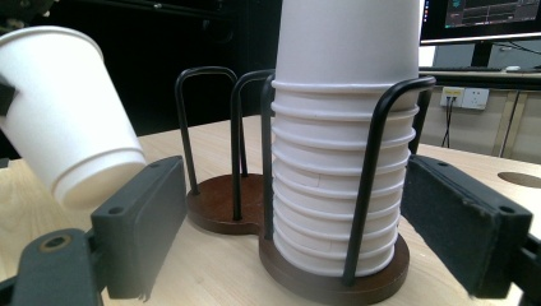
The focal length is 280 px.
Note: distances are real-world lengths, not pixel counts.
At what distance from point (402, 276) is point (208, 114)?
3.718 feet

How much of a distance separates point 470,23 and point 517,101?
1.788 ft

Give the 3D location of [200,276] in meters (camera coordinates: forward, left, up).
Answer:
(0.184, 0.046, -0.082)

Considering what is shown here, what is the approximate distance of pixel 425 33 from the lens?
5.097 ft

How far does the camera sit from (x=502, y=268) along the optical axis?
6.6 centimetres

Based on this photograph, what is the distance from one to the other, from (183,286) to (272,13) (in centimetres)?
146.7

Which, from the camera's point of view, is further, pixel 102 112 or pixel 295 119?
pixel 102 112

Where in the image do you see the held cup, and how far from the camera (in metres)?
[70,120], 0.176 metres

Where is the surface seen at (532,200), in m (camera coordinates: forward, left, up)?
(0.281, -0.267, -0.049)

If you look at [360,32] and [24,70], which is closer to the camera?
[360,32]

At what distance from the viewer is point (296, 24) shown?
0.14 m

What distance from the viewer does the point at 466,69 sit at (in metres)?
1.26

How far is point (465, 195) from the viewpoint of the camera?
73 millimetres

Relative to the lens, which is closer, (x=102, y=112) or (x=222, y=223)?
(x=102, y=112)

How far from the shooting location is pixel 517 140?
1150 millimetres

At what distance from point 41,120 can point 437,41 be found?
182.6cm

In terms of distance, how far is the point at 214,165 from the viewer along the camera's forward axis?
388 mm

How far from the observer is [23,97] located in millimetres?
173
